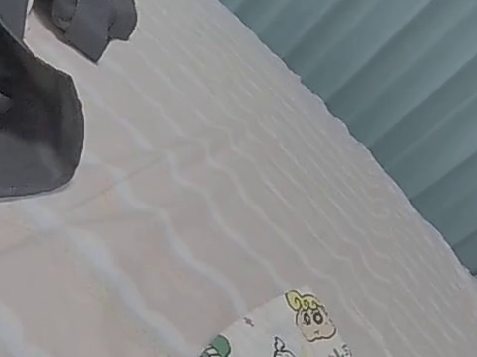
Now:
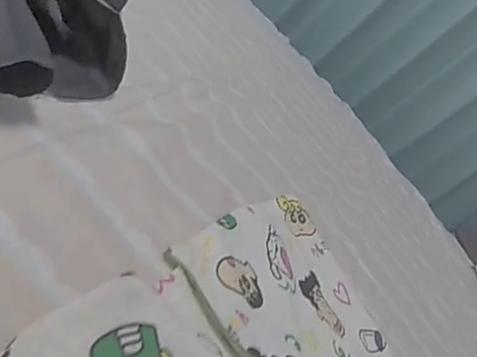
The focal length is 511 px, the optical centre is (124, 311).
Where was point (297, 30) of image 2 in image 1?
[306, 67]
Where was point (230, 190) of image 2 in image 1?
[226, 293]
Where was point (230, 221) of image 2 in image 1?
[220, 349]
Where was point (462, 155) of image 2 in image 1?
out of view
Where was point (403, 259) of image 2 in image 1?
[433, 332]
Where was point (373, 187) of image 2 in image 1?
[397, 245]
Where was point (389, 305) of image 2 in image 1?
out of view
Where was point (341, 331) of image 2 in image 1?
out of view
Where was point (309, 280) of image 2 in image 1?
out of view
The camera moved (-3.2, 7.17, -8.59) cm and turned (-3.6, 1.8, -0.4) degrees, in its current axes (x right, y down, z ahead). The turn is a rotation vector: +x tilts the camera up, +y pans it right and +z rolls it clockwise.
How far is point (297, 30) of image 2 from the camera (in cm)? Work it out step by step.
In image 1: (306, 67)
Lens distortion: too large to triangulate
Depth ≈ 135.8 cm
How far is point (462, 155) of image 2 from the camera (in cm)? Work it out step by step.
In image 1: out of view, so can't triangulate
Depth ≈ 137.4 cm
